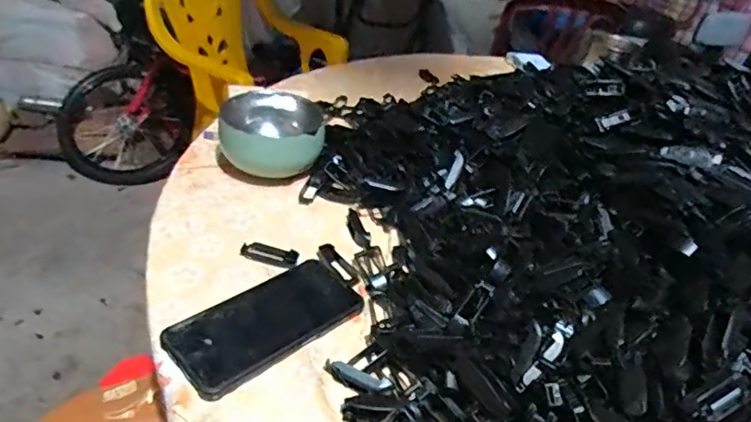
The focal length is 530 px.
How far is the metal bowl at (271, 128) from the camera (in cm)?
63.7
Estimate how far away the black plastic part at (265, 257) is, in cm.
51.6
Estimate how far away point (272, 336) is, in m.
0.444
